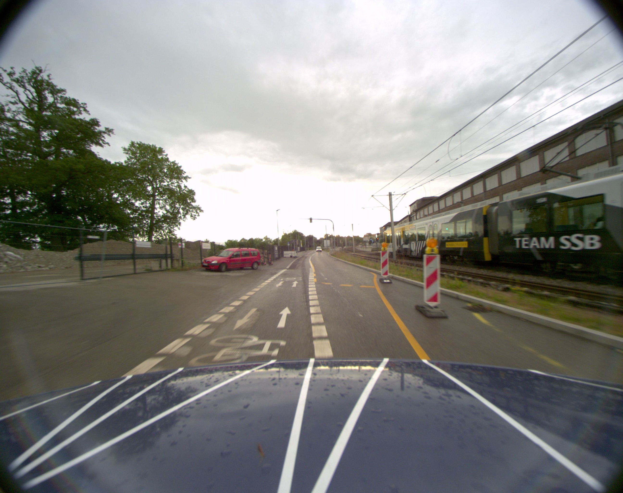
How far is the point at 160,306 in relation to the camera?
6.58 meters

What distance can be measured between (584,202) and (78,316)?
18232 millimetres

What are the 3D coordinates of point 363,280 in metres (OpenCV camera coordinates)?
(2.27, 1.39, 9.71)

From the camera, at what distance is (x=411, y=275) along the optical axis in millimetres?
9507

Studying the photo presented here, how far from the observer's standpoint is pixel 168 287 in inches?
357

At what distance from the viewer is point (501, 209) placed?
35.2ft

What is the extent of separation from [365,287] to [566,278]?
775 centimetres

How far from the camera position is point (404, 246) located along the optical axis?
23.0 meters

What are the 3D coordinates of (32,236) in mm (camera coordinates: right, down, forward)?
(-37810, -1686, 29503)

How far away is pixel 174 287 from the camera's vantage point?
30.4 feet

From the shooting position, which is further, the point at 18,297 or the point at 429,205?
the point at 429,205

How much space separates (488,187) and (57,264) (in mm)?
65441

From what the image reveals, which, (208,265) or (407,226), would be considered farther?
(407,226)

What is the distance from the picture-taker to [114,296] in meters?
7.17

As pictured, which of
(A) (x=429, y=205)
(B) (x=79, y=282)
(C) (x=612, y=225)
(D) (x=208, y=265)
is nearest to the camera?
(C) (x=612, y=225)

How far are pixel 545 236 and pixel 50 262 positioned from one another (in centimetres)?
3291

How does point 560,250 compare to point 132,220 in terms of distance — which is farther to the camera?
point 132,220

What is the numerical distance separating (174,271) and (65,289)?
6078mm

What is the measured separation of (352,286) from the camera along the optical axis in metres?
8.60

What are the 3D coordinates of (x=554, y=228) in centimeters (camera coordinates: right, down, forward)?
(924, -79, 835)

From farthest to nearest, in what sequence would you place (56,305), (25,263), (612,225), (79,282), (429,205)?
(429,205) > (25,263) > (79,282) > (612,225) > (56,305)

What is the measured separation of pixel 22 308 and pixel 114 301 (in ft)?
5.61

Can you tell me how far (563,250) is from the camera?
8.17 metres
